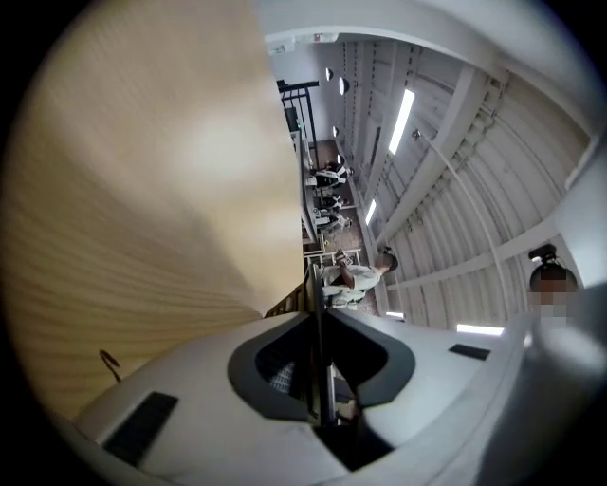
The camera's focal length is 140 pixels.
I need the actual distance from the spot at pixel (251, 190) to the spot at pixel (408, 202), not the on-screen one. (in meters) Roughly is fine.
approximately 3.12 m
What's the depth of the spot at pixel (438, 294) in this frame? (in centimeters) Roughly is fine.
approximately 204 cm
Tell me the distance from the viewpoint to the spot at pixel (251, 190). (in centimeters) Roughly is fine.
approximately 22 cm
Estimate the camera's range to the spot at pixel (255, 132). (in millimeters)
approximately 238 mm
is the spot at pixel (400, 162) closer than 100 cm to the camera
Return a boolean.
false
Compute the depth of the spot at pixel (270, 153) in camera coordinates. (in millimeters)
approximately 327 mm
